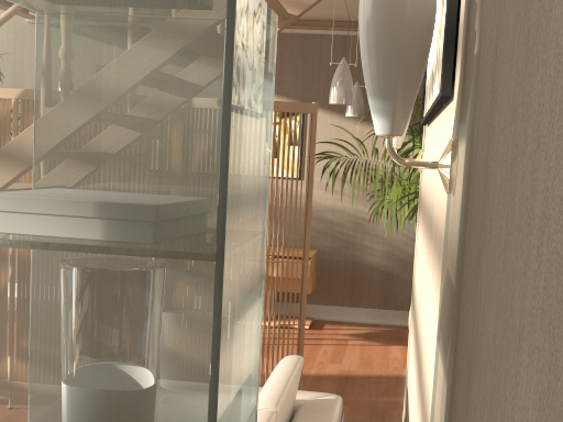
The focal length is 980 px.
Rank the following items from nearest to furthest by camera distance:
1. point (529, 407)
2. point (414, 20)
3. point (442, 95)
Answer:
point (529, 407)
point (414, 20)
point (442, 95)

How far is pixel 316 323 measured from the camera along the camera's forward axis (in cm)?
803

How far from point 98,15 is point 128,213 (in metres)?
0.22

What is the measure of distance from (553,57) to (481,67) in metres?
0.53

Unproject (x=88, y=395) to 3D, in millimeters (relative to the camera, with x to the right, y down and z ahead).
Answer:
(-225, 215, 1126)

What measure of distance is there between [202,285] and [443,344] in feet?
1.45

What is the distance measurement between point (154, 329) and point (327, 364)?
5.47m

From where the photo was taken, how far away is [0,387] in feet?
3.73

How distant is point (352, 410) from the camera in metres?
5.34

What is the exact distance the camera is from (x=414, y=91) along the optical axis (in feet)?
4.56

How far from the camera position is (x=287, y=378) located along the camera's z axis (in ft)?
9.36

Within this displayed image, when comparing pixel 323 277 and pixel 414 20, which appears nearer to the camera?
pixel 414 20

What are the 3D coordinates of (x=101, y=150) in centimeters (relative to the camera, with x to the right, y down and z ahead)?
(-20, -7, 111)

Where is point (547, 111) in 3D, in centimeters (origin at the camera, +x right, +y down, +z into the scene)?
(15, -6, 56)

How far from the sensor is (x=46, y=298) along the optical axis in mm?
1125

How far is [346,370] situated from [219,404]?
5.29m

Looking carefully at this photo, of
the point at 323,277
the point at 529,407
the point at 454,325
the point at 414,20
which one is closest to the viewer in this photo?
the point at 529,407

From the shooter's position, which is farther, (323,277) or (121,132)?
(323,277)

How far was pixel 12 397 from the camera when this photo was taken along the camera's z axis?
114cm

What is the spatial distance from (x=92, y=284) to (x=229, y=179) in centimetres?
20

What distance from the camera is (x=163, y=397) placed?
43.9 inches

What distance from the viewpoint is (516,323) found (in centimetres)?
62
